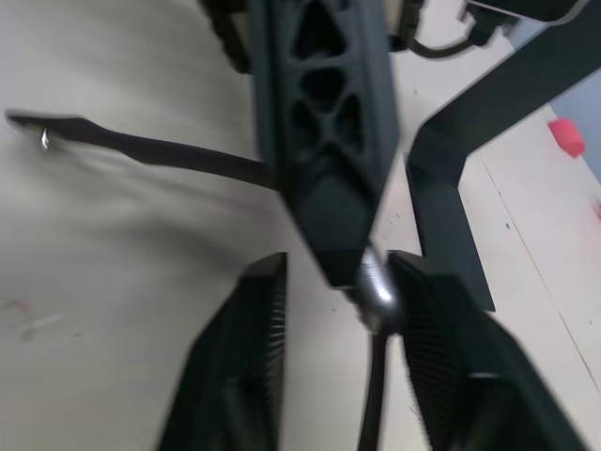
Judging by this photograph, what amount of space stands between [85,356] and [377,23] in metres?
0.103

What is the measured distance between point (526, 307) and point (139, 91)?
10.52 inches

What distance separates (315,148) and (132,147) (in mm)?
81

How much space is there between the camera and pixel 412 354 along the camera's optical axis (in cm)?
7.6

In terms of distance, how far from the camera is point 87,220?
0.112m

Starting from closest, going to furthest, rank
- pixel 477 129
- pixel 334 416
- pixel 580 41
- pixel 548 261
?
1. pixel 334 416
2. pixel 580 41
3. pixel 477 129
4. pixel 548 261

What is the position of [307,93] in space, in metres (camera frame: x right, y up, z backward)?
(0.001, 0.023, -0.065)

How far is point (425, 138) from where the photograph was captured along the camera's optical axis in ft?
0.827

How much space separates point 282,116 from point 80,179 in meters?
0.083

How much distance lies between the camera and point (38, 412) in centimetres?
8.5

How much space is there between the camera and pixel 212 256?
130 mm

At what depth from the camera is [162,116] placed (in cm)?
14.5

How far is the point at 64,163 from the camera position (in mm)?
115

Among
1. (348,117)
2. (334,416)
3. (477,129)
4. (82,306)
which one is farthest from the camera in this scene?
(477,129)

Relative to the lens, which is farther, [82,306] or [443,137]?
[443,137]

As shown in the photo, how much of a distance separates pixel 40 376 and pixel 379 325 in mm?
82

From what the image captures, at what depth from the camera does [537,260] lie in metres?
0.301

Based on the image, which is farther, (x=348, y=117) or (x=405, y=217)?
(x=405, y=217)

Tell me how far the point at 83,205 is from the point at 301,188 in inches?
3.21

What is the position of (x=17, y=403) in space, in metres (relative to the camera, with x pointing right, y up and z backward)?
(-0.065, -0.041, -0.084)

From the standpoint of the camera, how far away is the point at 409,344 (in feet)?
0.255

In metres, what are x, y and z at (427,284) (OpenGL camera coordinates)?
(0.025, -0.012, -0.073)
